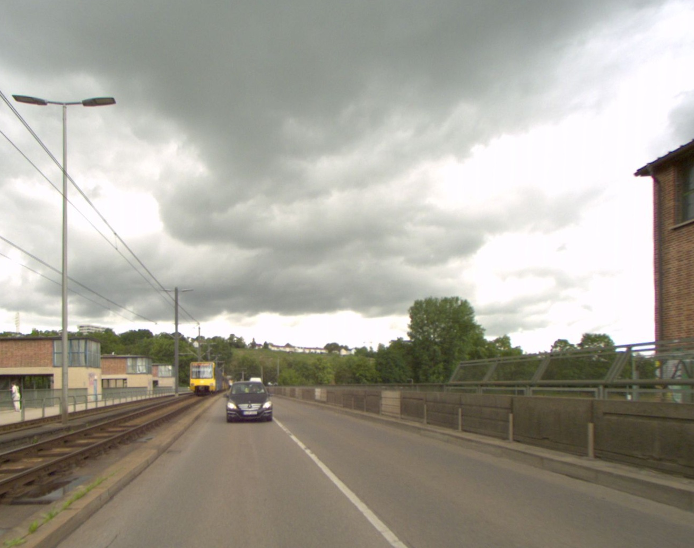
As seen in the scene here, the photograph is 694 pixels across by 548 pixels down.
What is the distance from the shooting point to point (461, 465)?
8.82 m

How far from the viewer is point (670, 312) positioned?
61.8 feet

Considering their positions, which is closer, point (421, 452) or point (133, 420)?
point (421, 452)

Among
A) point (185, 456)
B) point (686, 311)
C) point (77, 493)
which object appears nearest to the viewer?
point (77, 493)

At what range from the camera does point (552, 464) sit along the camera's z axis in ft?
26.4

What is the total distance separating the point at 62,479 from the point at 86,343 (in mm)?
34600

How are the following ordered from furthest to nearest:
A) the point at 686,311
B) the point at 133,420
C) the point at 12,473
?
the point at 686,311, the point at 133,420, the point at 12,473

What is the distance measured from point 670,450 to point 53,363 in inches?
1587

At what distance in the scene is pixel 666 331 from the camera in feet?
61.7

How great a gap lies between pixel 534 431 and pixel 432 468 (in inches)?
75.3

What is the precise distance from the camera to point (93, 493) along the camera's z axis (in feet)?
18.8

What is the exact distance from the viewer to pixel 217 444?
11.8 metres

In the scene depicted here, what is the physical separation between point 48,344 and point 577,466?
39.3m

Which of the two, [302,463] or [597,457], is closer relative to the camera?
[597,457]

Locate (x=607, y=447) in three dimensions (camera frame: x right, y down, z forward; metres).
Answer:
(3.63, 2.52, 7.35)

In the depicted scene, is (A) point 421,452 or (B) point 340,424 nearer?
(A) point 421,452

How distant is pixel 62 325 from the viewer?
43.2 ft

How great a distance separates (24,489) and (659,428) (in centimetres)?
833

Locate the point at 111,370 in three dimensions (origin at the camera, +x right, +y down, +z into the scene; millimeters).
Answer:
(-32427, 12575, 60590)

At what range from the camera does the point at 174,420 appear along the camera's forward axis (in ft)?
57.4

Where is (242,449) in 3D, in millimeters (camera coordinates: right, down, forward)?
(-2545, 4185, 10942)

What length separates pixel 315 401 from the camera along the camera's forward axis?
107ft

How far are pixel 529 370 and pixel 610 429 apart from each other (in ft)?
18.3
